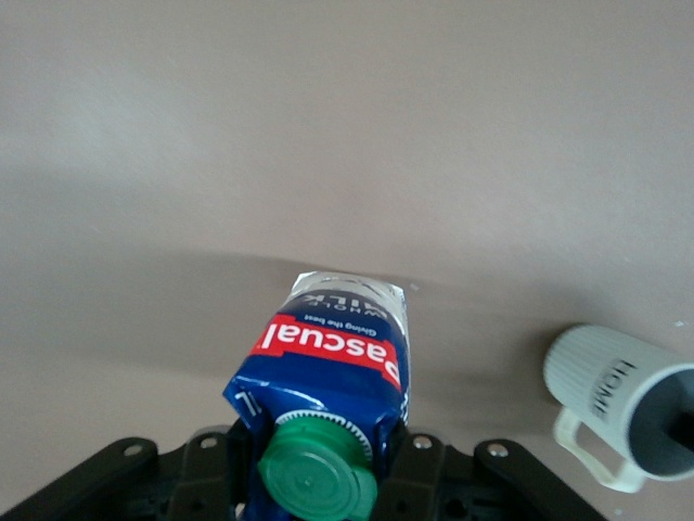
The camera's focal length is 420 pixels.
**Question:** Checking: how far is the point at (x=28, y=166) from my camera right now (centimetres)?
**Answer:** 31.7

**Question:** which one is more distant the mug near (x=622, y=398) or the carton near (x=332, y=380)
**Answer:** mug

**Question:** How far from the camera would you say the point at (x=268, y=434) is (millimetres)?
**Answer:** 132

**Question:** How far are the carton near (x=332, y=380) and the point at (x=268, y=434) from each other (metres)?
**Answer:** 0.026

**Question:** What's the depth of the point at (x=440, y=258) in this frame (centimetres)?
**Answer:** 34.6

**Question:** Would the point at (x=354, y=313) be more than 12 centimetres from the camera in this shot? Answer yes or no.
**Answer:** yes

